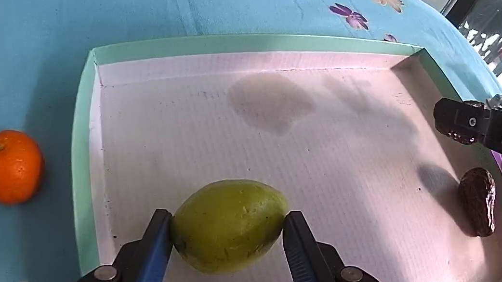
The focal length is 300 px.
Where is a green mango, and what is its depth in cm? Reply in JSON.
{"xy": [229, 225], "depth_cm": 10.4}
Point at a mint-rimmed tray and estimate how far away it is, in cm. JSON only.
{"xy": [82, 137], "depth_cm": 12.7}
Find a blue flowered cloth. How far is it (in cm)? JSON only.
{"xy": [26, 40], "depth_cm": 18.6}
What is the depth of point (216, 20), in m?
0.232
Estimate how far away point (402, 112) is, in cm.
21.7
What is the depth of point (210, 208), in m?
0.108
